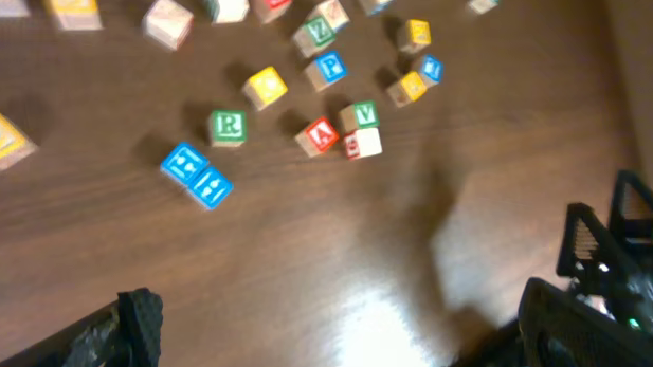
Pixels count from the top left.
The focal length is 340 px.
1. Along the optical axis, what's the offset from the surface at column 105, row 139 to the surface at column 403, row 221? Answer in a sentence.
Compared with the surface at column 105, row 139, the surface at column 403, row 221 is farther from the lens by 13.9 cm.
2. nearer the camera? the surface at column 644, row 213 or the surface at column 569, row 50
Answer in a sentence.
Of the surface at column 644, row 213 and the surface at column 569, row 50, the camera is closer to the surface at column 644, row 213.
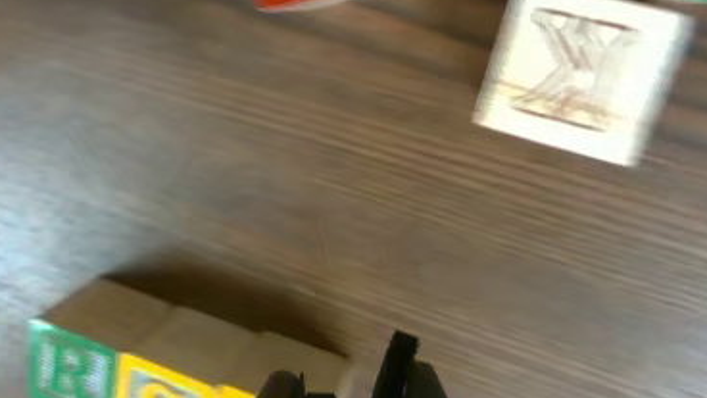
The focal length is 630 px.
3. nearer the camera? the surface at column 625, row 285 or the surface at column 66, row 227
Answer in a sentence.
Of the surface at column 625, row 285 and the surface at column 66, row 227, the camera is closer to the surface at column 625, row 285.
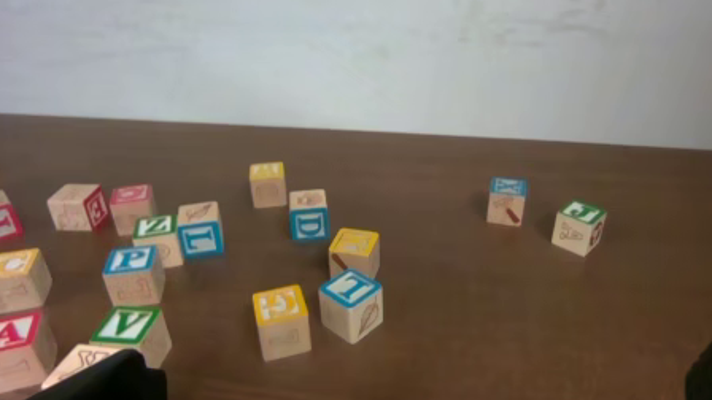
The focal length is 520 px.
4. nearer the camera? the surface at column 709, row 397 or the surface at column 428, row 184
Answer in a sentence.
Of the surface at column 709, row 397 and the surface at column 428, row 184, the camera is closer to the surface at column 709, row 397.
